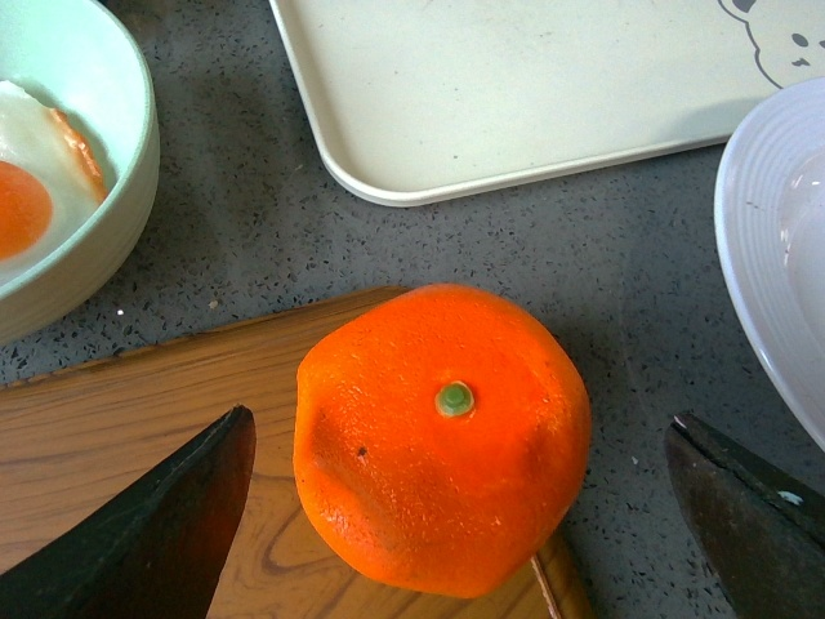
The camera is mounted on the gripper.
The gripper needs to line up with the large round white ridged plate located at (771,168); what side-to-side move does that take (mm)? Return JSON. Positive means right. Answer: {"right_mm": 133}
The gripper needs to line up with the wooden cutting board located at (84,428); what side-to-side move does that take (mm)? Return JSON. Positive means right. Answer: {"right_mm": -104}
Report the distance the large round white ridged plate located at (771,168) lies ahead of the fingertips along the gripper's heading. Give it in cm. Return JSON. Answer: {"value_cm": 12.5}
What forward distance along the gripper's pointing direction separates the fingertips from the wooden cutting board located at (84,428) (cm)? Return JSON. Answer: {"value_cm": 3.6}
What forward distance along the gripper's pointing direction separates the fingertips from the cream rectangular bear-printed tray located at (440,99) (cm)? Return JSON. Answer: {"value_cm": 17.3}
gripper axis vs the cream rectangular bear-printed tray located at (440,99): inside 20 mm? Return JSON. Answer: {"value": false}
